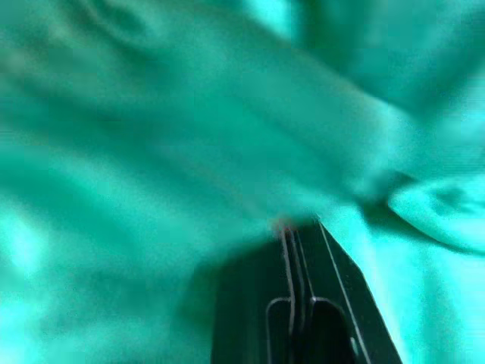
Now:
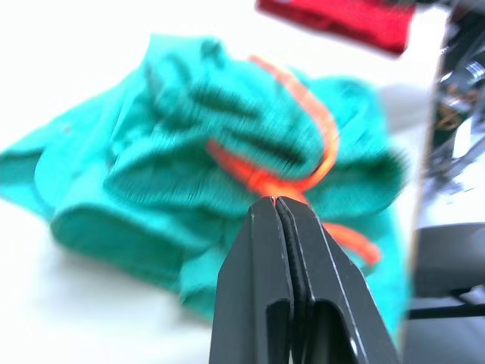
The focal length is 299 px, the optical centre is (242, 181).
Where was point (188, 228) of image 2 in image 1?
out of view
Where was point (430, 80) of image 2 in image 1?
out of view
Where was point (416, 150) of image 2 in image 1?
out of view
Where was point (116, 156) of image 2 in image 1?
out of view
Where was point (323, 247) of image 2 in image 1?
on the gripper
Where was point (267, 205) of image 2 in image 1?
moved
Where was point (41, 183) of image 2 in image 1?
out of view
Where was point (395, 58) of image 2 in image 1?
out of view
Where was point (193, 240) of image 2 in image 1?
out of view
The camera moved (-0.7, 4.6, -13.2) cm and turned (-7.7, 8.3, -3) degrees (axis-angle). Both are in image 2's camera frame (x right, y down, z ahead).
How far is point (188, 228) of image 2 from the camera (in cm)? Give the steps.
Same point in image 1: out of view, so can't triangulate
Depth by eye ~ 13.1 cm
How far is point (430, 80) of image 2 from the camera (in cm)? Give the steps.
Same point in image 1: out of view, so can't triangulate
Depth by eye ~ 37.2 cm
